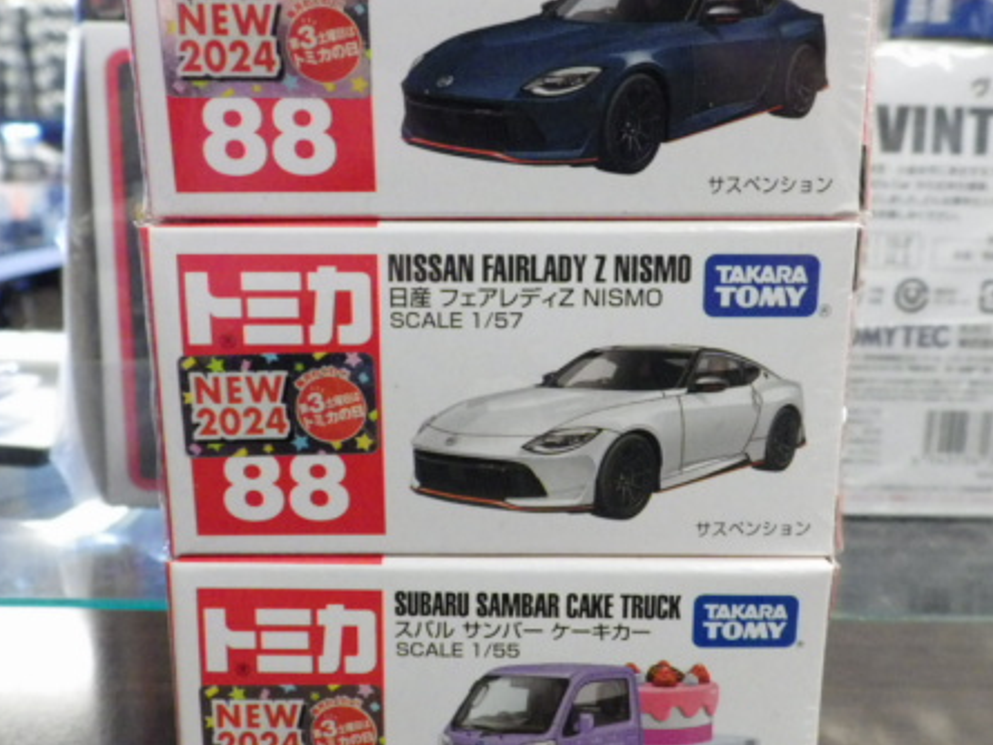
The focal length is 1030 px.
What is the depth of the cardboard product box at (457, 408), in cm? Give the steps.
Edge pixels: (153, 391), (847, 386)
Actual size ≈ 9.3 cm
Apparent size = √((847 − 153)² + (391 − 386)²) = 694 px
Distance = focal length × actual size ÷ apparent size = 1030 × 9.3 ÷ 694 = 13.8 cm
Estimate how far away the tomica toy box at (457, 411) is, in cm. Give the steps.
Edge pixels: (155, 389), (847, 389)
Actual size ≈ 9.3 cm
Apparent size = 847 − 155 = 692 px
Distance = focal length × actual size ÷ apparent size = 1030 × 9.3 ÷ 692 = 13.8 cm
